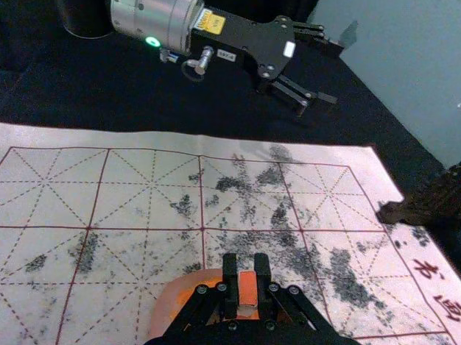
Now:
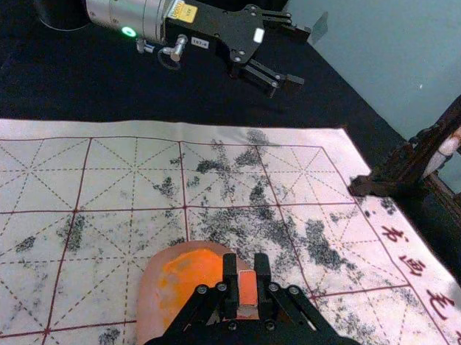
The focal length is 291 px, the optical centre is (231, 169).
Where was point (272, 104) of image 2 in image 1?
[296, 118]
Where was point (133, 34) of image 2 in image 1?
[157, 44]
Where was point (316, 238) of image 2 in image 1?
[341, 270]
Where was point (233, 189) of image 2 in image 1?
[254, 210]
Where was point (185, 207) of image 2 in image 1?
[202, 228]
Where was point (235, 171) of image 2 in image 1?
[256, 190]
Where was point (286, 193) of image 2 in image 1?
[309, 217]
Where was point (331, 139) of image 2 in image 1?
[359, 158]
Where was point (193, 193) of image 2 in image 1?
[211, 213]
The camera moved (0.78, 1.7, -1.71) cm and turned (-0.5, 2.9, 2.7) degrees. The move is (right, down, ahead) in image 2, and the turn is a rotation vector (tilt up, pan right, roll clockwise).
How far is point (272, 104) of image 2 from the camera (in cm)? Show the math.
Same point in image 1: (296, 118)
Lens distortion: small
Corrected for the turn = (296, 118) rotated by (0.5, -2.9, -2.7) degrees = (278, 113)
Disparity in y = 113 − 104 = 9 px, too small to triangulate
Estimated depth ≈ 46.2 cm
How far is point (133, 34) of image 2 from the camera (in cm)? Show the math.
Same point in image 1: (157, 44)
Lens distortion: small
Corrected for the turn = (157, 44) rotated by (0.5, -2.9, -2.7) degrees = (135, 43)
Disparity in y = 43 − 34 = 9 px, too small to triangulate
Estimated depth ≈ 29.3 cm
